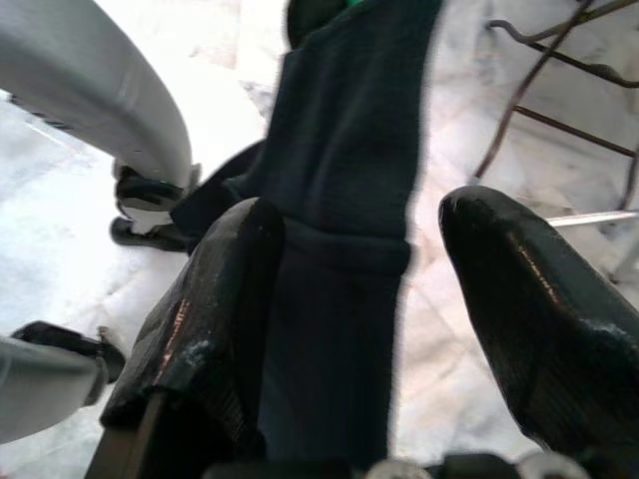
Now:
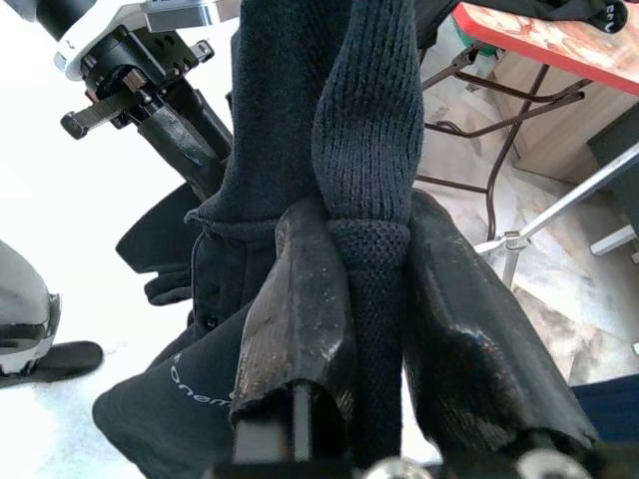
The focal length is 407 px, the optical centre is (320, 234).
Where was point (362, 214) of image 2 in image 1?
moved
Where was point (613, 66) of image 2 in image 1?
out of view
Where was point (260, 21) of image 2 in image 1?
moved
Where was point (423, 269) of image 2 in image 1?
on the gripper
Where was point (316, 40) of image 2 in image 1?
moved
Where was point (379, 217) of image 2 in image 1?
moved
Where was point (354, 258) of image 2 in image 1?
moved
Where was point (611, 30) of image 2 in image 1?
out of view
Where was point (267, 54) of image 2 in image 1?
moved
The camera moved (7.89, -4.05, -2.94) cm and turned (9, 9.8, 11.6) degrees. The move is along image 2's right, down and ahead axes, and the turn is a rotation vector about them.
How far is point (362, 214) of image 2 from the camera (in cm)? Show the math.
Match in image 1: it moved, so can't triangulate
Depth ≈ 7.3 cm
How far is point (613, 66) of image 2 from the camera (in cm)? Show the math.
Match in image 1: out of view, so can't triangulate
Depth ≈ 63.8 cm
